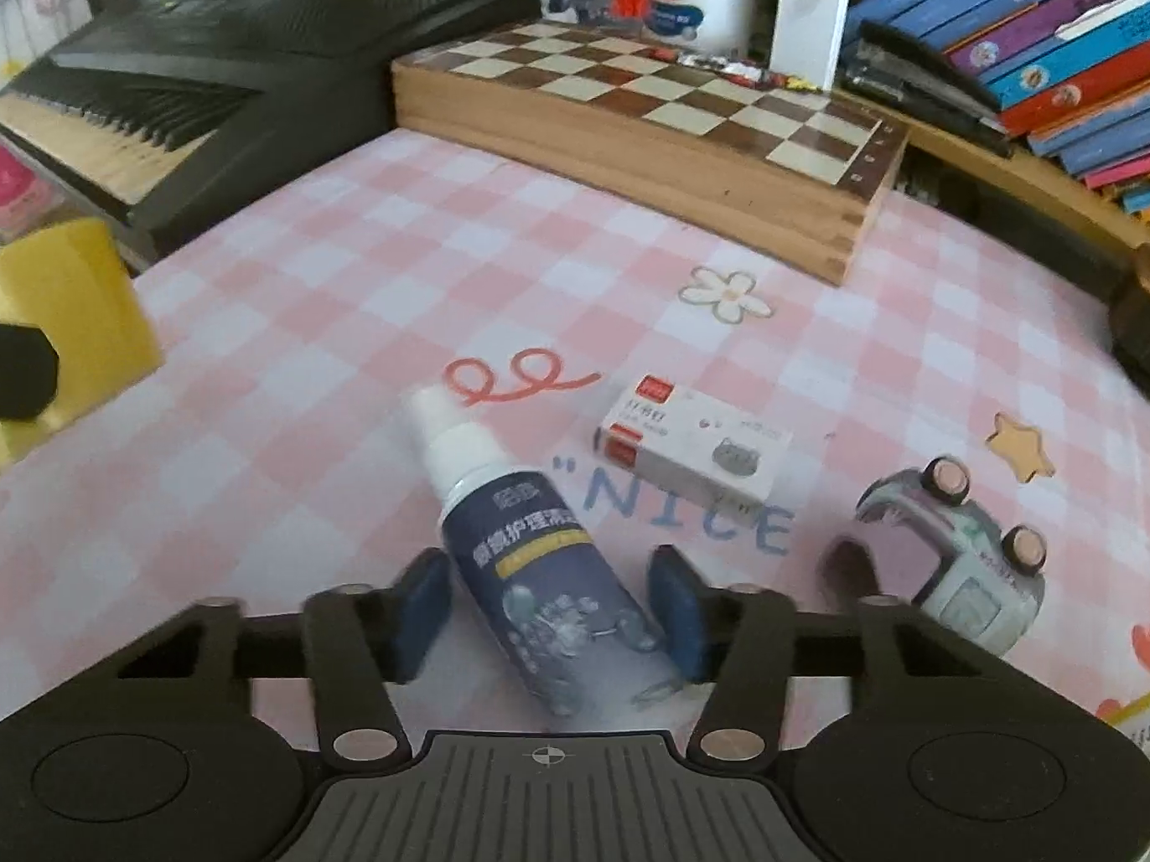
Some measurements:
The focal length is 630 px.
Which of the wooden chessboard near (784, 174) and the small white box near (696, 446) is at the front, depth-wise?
Checking the wooden chessboard near (784, 174) against the small white box near (696, 446), the one with less depth is the small white box.
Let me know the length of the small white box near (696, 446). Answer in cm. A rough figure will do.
The real-world length of the small white box near (696, 446) comes to approximately 5 cm.
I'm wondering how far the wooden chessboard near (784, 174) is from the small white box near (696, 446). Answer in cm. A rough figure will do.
The estimated distance from the wooden chessboard near (784, 174) to the small white box near (696, 446) is 14 cm.
